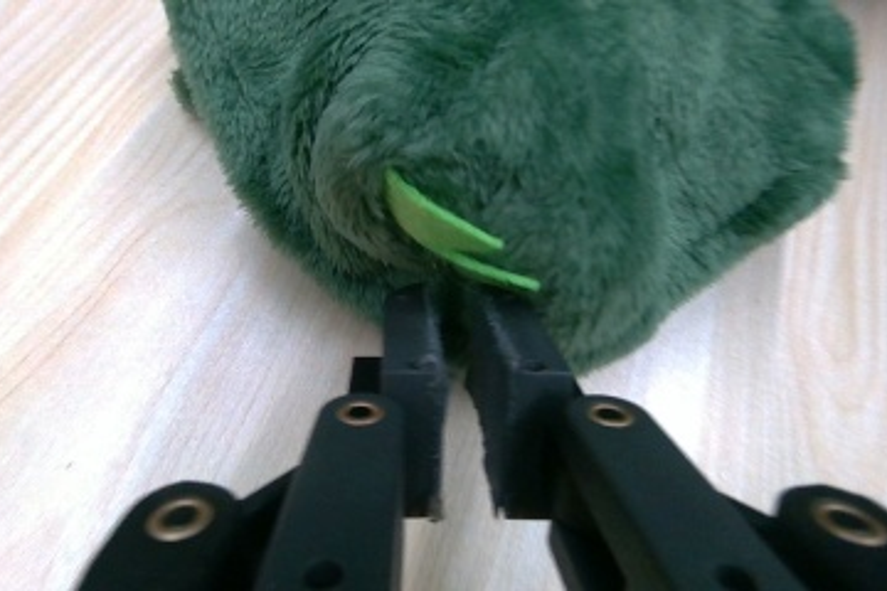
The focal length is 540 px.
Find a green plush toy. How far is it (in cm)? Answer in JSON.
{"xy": [570, 112], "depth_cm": 9.4}
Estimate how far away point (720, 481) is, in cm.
12.7
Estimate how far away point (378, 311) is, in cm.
11.7
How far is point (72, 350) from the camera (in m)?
0.13
